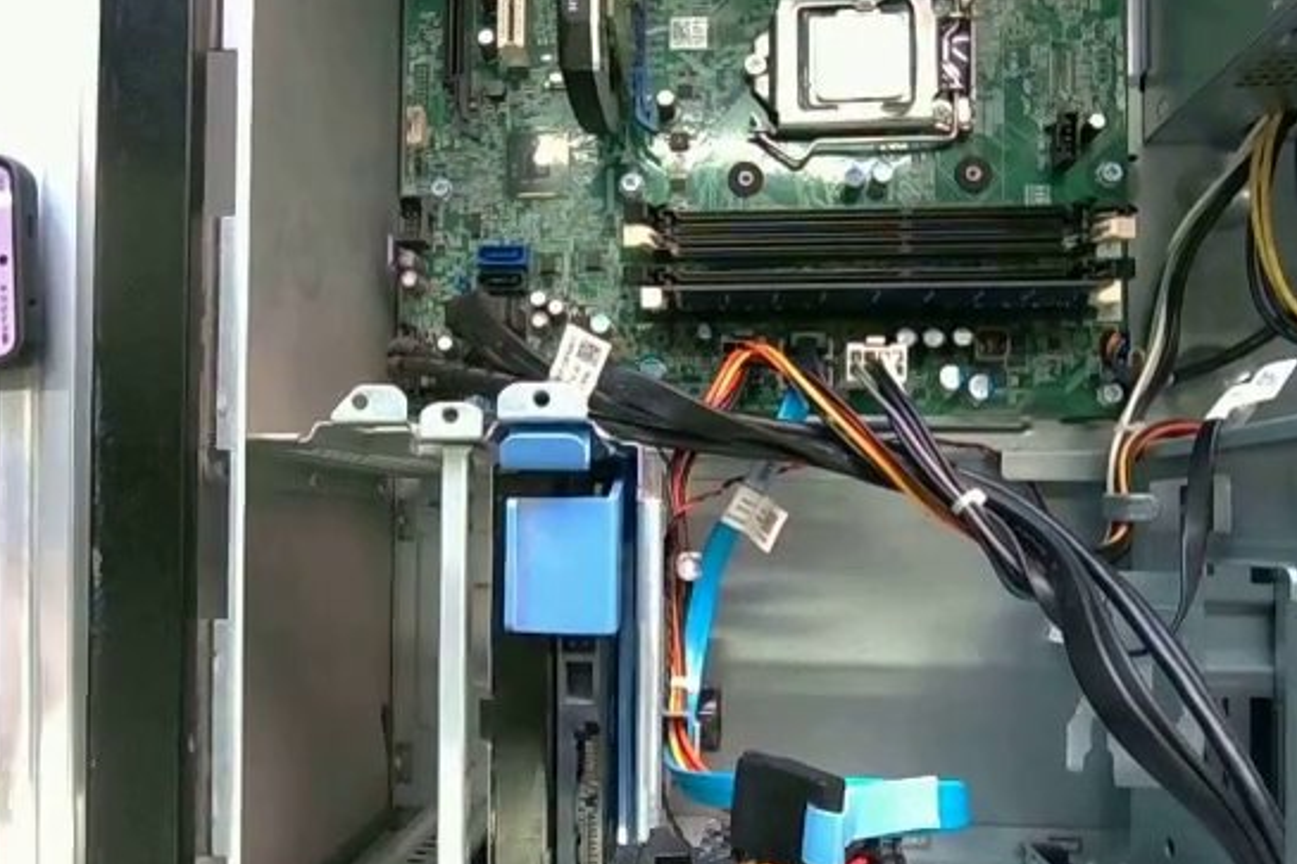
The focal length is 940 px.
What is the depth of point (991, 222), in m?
0.304
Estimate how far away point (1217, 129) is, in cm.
30.4
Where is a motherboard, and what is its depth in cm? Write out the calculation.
Position in the image: (841, 148)
Endpoints: (403, 176), (1129, 176)
Span in the image = 1129 - 403 = 726 px
True span ≈ 24.5 cm
Depth = focal length * true span / span in the image = 940 * 24.5 / 726 = 31.7 cm
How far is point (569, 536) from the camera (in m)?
0.182
